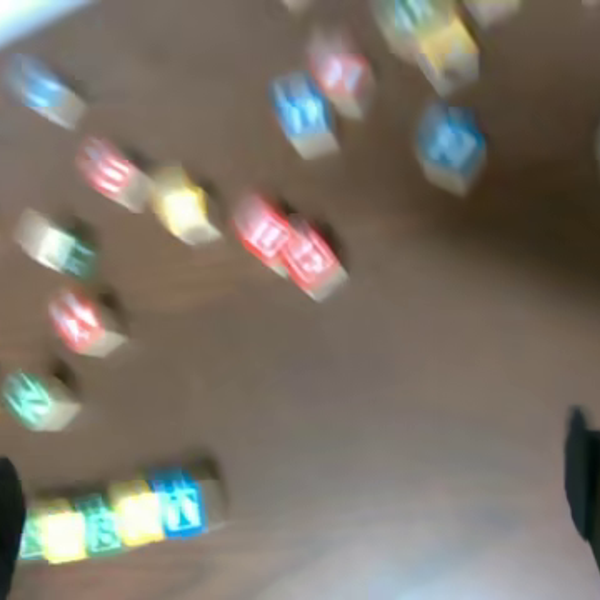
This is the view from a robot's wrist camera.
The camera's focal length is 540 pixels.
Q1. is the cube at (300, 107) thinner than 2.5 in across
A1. Yes

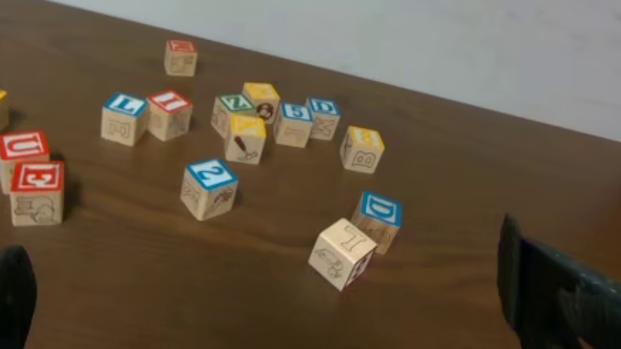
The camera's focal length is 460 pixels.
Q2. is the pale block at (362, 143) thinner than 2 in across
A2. Yes

